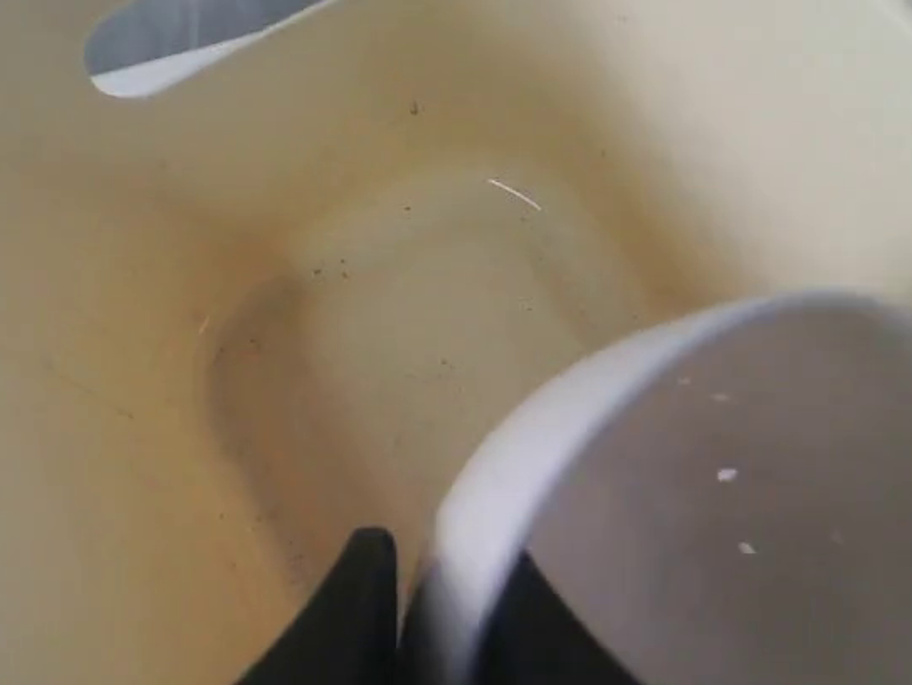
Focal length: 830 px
Prompt: How far are the pincers' tips from the white bowl at (762, 508)?
[a] 1.7 cm
[b] 3.7 cm
[c] 7.8 cm
Response: [c]

